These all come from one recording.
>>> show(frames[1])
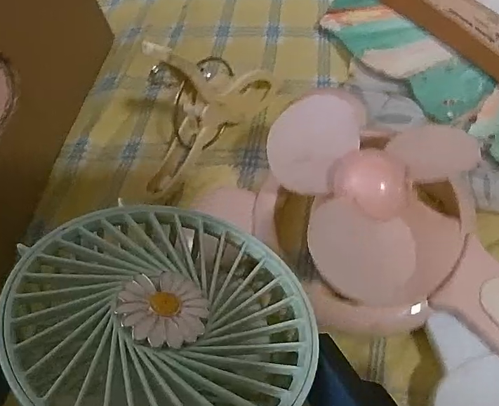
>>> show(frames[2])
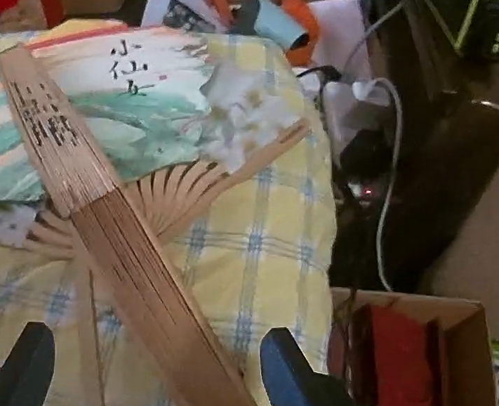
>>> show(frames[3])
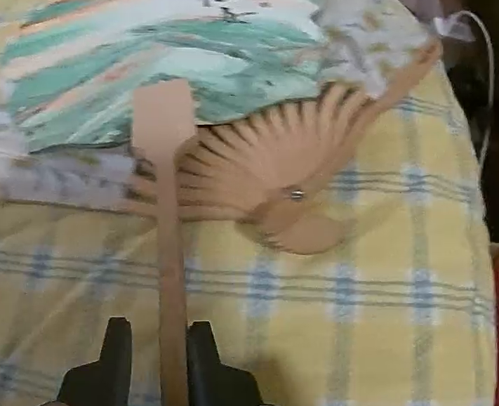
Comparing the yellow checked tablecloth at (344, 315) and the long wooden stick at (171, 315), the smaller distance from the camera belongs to the long wooden stick.
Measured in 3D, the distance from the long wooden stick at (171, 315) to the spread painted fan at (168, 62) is 13.0 cm.
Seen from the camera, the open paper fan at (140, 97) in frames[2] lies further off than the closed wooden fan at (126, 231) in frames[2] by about 8.3 cm.
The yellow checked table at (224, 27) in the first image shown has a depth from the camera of 24.1 cm.
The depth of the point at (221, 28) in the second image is 65.8 cm.
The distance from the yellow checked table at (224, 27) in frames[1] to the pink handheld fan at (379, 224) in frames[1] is 16.7 cm.
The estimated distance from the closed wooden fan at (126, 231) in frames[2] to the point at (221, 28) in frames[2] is 55.8 cm.
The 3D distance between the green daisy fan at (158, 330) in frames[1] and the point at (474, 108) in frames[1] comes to 16.9 cm.
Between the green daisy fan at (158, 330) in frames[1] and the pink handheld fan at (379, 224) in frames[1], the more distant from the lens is the pink handheld fan.
